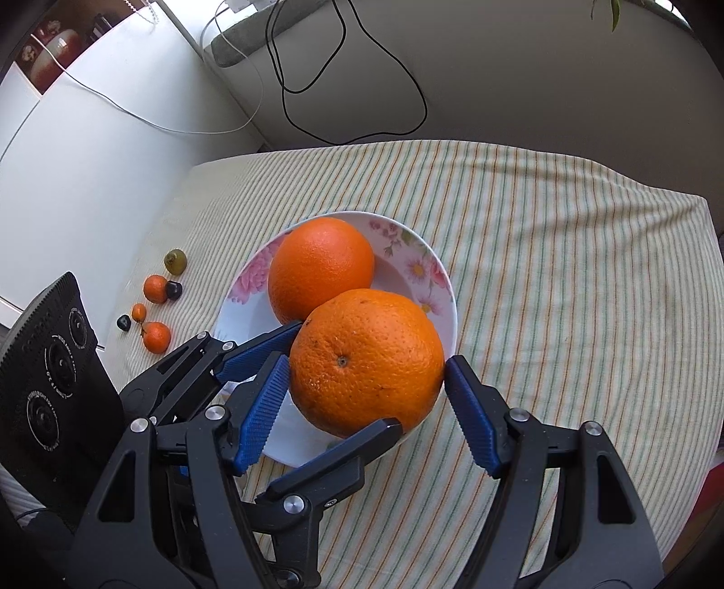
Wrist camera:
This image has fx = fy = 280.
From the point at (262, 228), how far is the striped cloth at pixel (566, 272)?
around 28.3cm
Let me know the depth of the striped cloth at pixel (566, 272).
around 15.8cm
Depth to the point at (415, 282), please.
around 17.3cm
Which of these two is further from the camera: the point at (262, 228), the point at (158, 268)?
the point at (158, 268)
